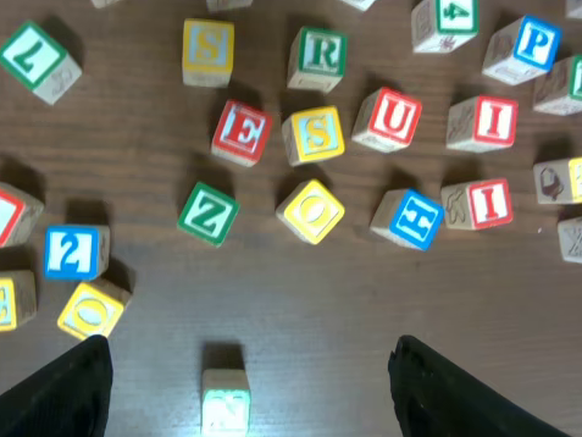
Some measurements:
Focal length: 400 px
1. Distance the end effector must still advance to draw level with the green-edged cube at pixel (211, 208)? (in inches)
5.8
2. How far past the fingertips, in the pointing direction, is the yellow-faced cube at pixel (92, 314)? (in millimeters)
112
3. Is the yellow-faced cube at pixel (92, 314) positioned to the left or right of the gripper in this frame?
left
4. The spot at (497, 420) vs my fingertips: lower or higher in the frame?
lower
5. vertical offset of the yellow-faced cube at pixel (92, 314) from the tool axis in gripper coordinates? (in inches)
down: 3.2
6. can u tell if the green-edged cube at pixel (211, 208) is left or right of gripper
left
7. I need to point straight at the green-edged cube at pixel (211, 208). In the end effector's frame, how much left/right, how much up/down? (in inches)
left: 0.8, down: 1.1
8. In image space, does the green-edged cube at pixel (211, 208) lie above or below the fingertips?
above
